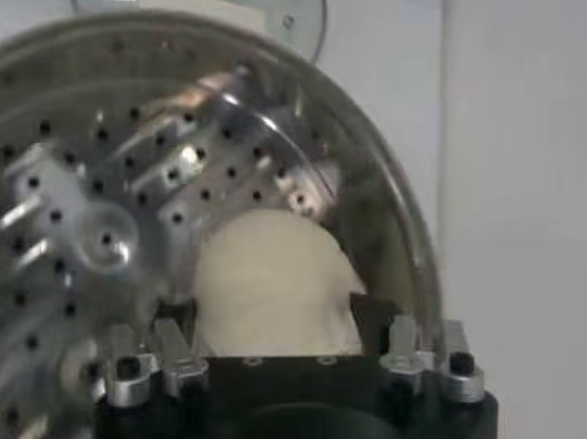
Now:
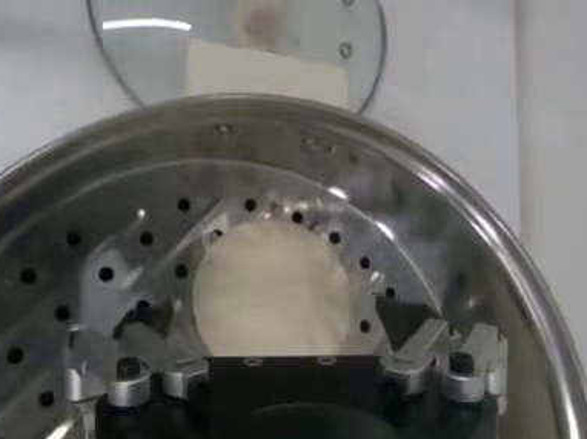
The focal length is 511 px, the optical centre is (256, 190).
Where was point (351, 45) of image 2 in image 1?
[293, 18]
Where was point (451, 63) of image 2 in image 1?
[382, 43]
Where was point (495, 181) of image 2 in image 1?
[416, 146]
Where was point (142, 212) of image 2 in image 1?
[100, 116]
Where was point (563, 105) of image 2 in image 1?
[476, 83]
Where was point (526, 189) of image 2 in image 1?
[443, 154]
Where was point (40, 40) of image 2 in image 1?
out of view
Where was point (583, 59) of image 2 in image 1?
[493, 44]
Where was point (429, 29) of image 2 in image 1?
[365, 13]
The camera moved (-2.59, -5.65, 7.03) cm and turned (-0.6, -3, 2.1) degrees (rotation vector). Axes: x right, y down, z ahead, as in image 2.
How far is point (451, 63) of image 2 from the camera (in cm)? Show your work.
Same point in image 1: (382, 43)
Lens distortion: small
Corrected for the turn = (382, 43) rotated by (0.6, 3, -2.1) degrees = (406, 30)
Parallax in x = 406 - 451 = -45 px
Pixels from centre = 406 - 256 = 150 px
Depth = (focal length * move right - pixels from centre * move ahead) / parallax = (511 * (-2.59) - 150 * 7.03) / (-45) = (-1323.49 - 1054.5) / (-45) = -2377.99 / (-45) = 52.8 cm
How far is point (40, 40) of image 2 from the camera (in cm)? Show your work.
Same point in image 1: out of view, so can't triangulate
Depth ~ 39.8 cm
